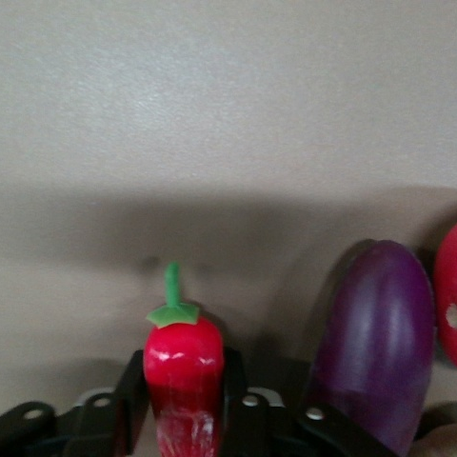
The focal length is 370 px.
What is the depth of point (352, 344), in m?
0.12
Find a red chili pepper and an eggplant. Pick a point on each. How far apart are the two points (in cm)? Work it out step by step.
Red chili pepper: pixel (183, 349), depth ≈ 12.9 cm
Eggplant: pixel (371, 367), depth ≈ 12.1 cm
Offset in the image plane ≈ 6.3 cm
Depth offset = 12.9 - 12.1 = 0.8 cm
Total distance = sqrt(offset in the image plane^2 + depth offset^2) = sqrt(6.3^2 + 0.8^2) = 6.4 cm
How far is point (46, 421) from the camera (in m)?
0.11
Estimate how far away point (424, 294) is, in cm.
12.5
